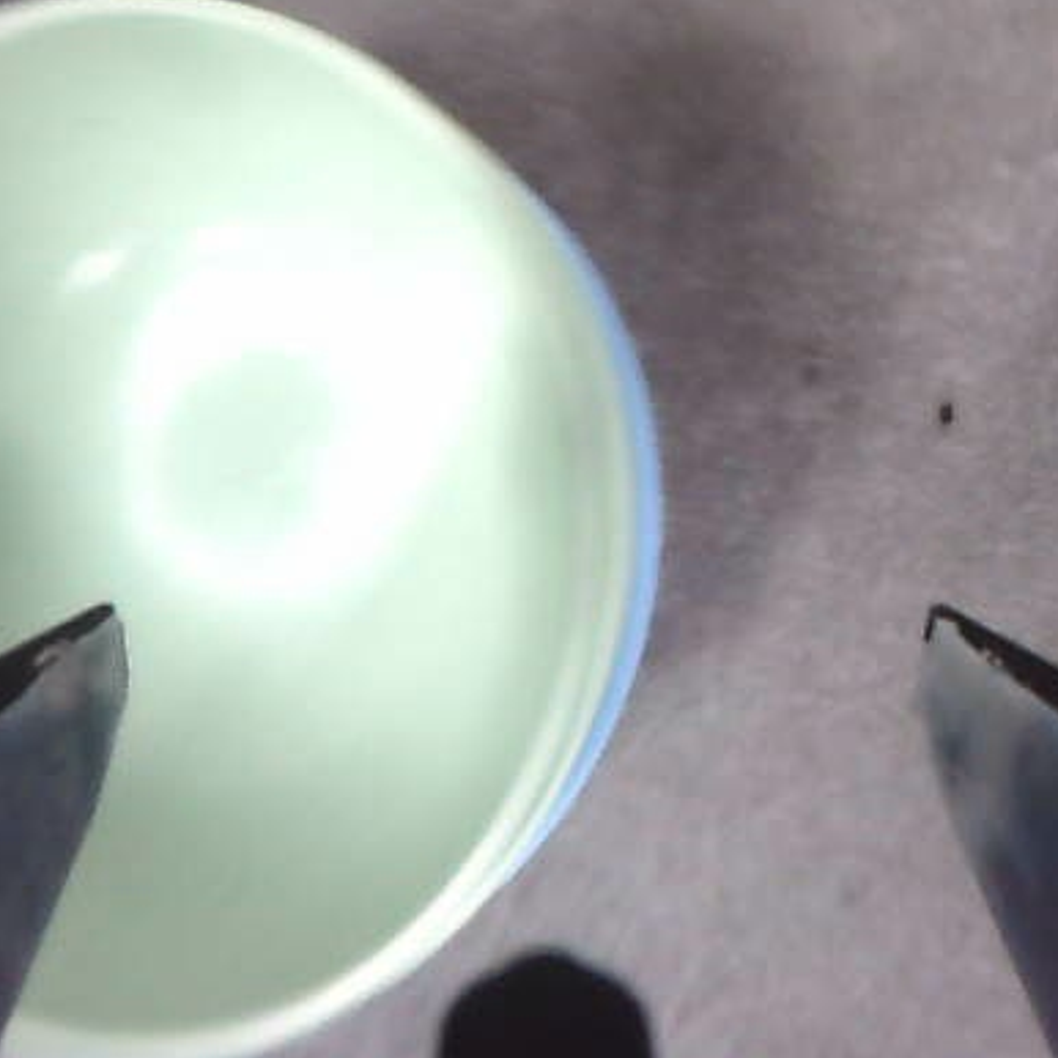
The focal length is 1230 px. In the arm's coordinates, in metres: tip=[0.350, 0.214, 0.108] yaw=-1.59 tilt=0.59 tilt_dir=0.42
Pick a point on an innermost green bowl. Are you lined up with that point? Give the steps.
Innermost green bowl: pixel (130, 305)
Spot straight below the gripper: (601, 628)
Error right in the image ≈ -0.096 m
Error up in the image ≈ 0.057 m
Image right, in the arm's axes = (cos(yaw), sin(yaw)) = (cos(-1.59), sin(-1.59)) = (-0.019, -1.000)
Image up, in the arm's axes = (-sin(yaw), cos(yaw)) = (1.000, -0.019)
Move = error right · image right + error up · image up = -0.096 · (-0.019, -1.000) + 0.057 · (1.000, -0.019) = (0.059, 0.095) m
Target = tip + move = (0.350, 0.214) + (0.059, 0.095) = (0.409, 0.309) m
Distance to move = √(0.059² + 0.095²) = 0.112 m
Lined up (within 0.02 m)? 0.112 ≥ 0.02, so no
